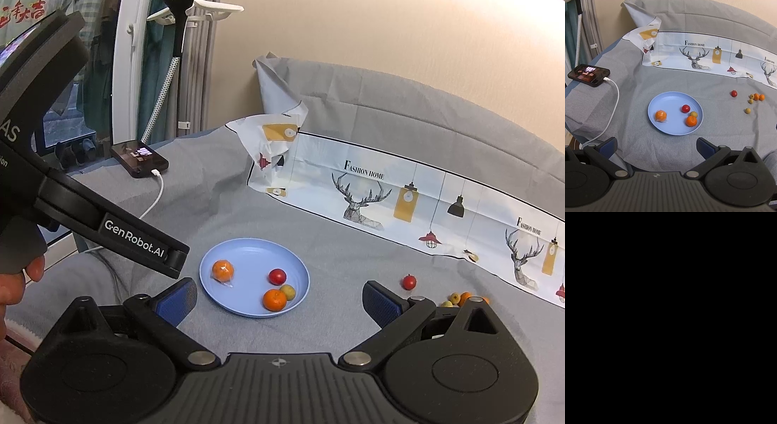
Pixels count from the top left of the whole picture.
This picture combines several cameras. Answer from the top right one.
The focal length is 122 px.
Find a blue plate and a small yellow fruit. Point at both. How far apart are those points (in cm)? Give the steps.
Blue plate: pixel (669, 101), depth ≈ 46.8 cm
Small yellow fruit: pixel (694, 114), depth ≈ 40.8 cm
Offset in the image plane ≈ 9.4 cm
Depth offset = 46.8 − 40.8 = 6.0 cm
Straight-line distance = √(offset in the image plane² + depth offset²) = √(9.4² + 6.0²) = 11.2 cm
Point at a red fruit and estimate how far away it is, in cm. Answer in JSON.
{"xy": [685, 108], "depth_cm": 42.5}
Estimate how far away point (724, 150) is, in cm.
8.3
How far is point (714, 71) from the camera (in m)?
0.63
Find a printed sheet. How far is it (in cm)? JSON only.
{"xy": [710, 54], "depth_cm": 66.3}
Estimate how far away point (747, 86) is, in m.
0.55
